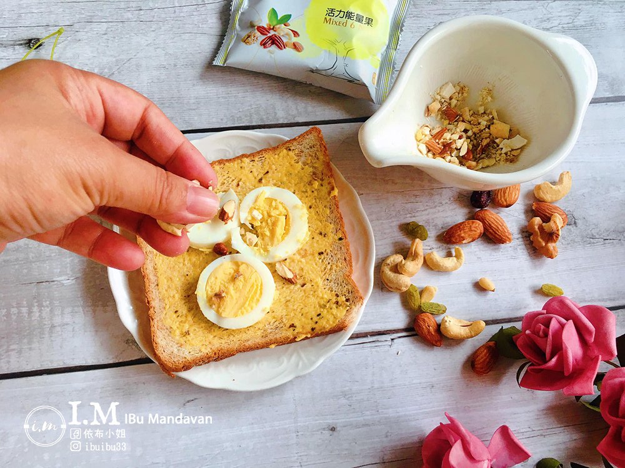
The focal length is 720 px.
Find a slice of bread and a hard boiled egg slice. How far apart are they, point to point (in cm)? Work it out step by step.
Slice of bread: at (292, 301), depth ≈ 41.7 cm
Hard boiled egg slice: at (271, 224), depth ≈ 41.0 cm
Difference across the image ≈ 4.6 cm
Depth difference = 41.7 - 41.0 = 0.7 cm
Straight-line distance = sqrt(difference across the image^2 + depth difference^2) = sqrt(4.6^2 + 0.7^2) = 4.7 cm
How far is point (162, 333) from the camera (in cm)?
40.8
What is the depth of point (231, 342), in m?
0.412
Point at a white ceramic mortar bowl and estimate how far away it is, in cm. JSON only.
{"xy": [518, 88], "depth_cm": 41.6}
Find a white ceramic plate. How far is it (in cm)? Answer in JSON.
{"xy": [264, 359], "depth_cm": 41.6}
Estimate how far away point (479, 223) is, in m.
0.436
